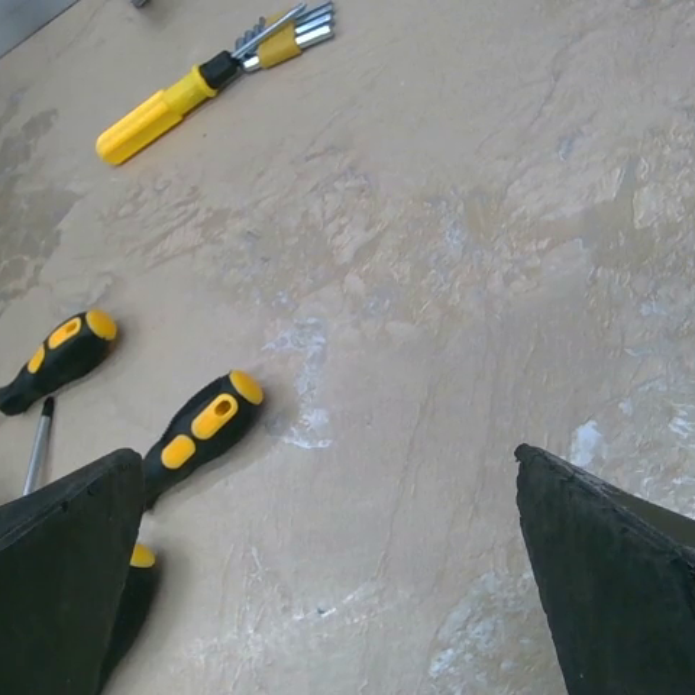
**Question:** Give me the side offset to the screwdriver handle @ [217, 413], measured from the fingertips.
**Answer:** That's 4.6 centimeters left.

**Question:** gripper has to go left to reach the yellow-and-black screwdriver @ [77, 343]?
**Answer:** Yes.

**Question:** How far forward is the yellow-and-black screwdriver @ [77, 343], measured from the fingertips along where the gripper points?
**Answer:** 13.8 centimeters ahead.

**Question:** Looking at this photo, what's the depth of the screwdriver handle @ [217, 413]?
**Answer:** That's 25.8 centimeters.

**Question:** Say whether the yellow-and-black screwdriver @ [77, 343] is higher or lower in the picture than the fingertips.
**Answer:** The yellow-and-black screwdriver @ [77, 343] is higher in the picture.

